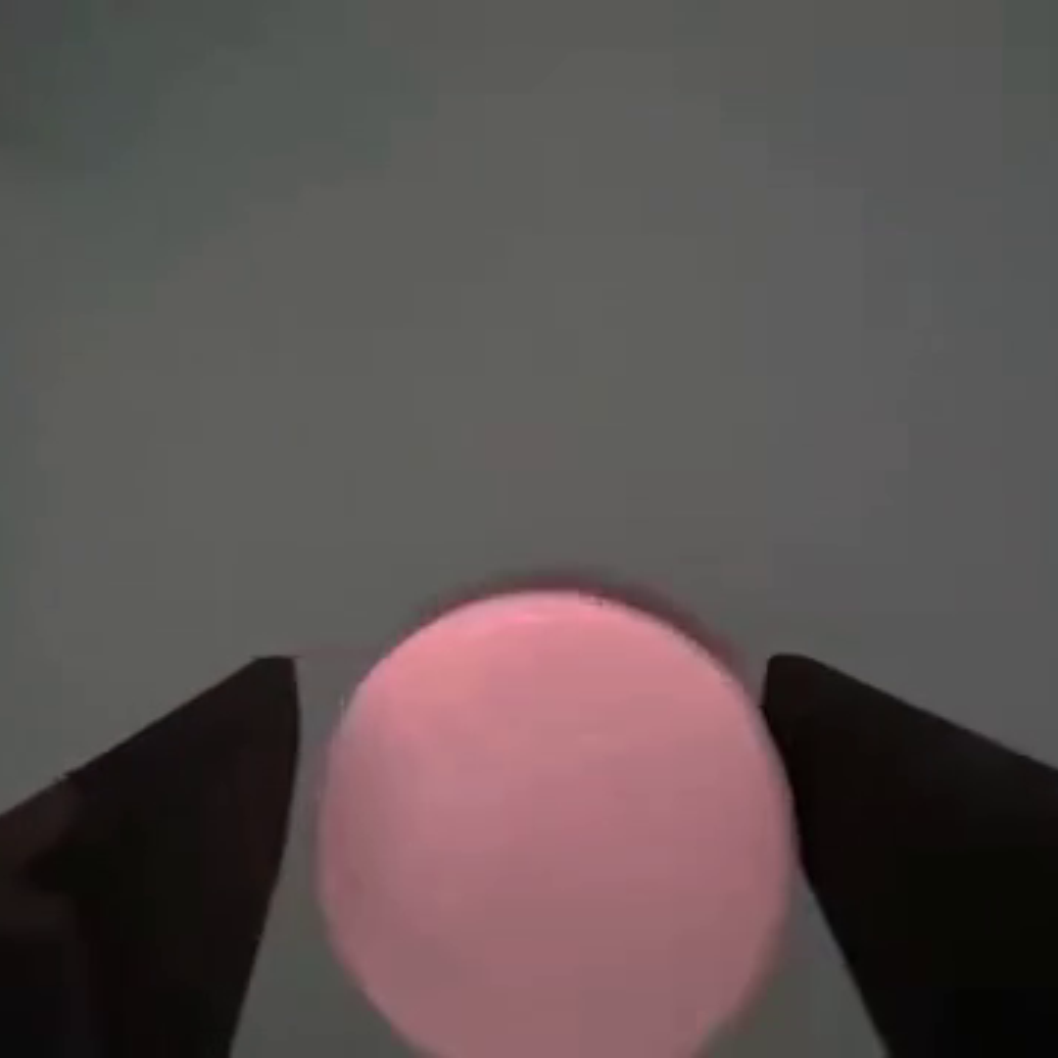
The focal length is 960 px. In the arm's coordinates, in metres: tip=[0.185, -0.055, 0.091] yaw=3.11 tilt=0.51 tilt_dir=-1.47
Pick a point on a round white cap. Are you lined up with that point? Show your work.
Round white cap: pixel (559, 818)
Spot straight below the gripper: (534, 704)
Offset right in the image ≈ 0.002 m
Offset up in the image ≈ -0.012 m
Image right, in the arm's axes = (cos(yaw), sin(yaw)) = (cos(3.11), sin(3.11)) = (-1.000, 0.032)
Image up, in the arm's axes = (-sin(yaw), cos(yaw)) = (-0.032, -1.000)
Move = offset right * image right + offset up * image up = 0.002 * (-1.000, 0.032) + (-0.012) * (-0.032, -1.000) = (-0.002, 0.012) m
Goal = tip + move = (0.185, -0.055) + (-0.002, 0.012) = (0.183, -0.043) m
Distance to move = sqrt((-0.002)^2 + 0.012^2) = 0.012 m
Lined up (within 0.02 m)? 0.012 < 0.02, so yes
